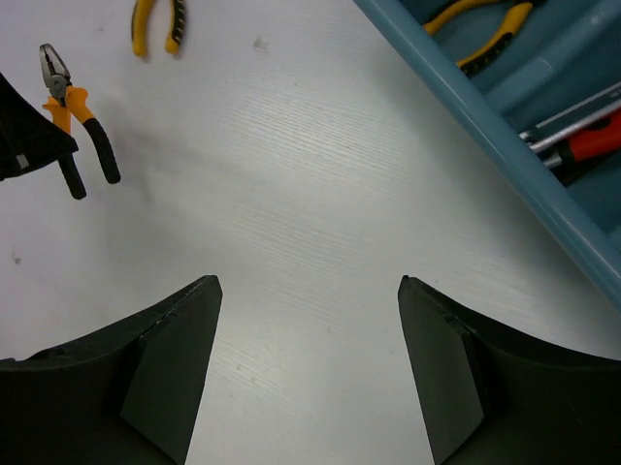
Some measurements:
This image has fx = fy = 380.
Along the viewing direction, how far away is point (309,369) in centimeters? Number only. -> 32.7
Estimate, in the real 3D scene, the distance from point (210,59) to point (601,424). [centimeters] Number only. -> 39.6
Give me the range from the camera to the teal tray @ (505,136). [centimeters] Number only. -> 21.7
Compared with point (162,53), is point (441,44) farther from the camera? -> no
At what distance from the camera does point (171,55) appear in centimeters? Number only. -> 38.0
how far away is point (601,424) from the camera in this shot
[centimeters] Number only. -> 4.9
